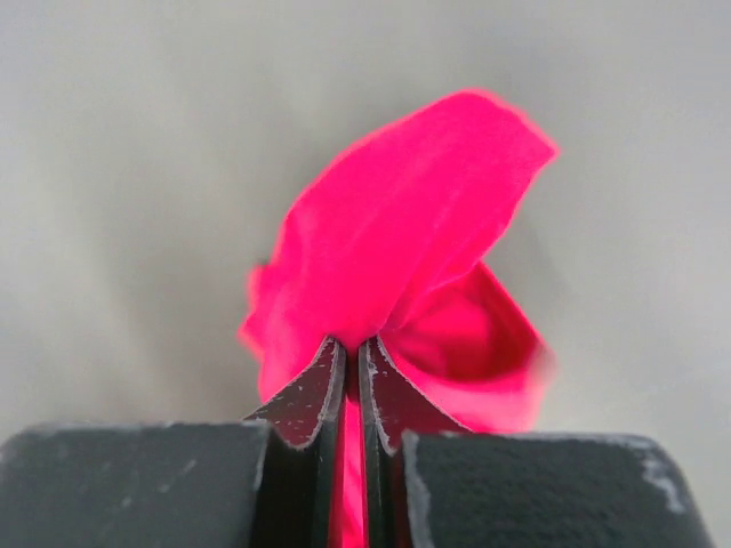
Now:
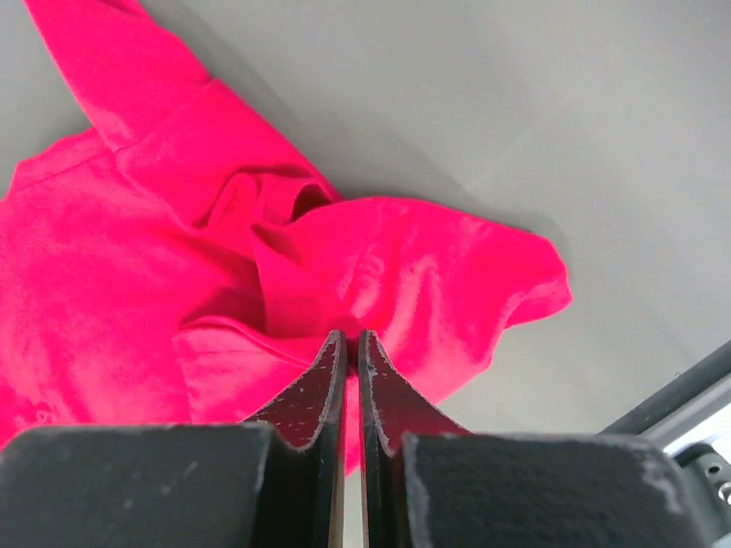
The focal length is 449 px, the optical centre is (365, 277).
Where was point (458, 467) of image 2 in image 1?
on the gripper
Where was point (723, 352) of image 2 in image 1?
out of view
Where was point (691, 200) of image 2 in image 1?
out of view
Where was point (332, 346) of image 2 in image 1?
on the gripper
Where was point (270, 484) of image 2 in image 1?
on the gripper
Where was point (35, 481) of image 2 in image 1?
on the gripper
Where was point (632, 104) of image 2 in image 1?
out of view
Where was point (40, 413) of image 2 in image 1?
hidden
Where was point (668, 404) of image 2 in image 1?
out of view
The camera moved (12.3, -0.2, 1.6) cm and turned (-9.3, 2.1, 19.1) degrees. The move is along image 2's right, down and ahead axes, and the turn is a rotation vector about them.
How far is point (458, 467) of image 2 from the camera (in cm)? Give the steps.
Same point in image 1: it moves with the camera, so can't triangulate
Depth by eye ~ 3.2 cm
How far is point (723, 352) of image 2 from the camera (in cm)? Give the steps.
Same point in image 1: out of view, so can't triangulate
Depth by eye ~ 27.5 cm
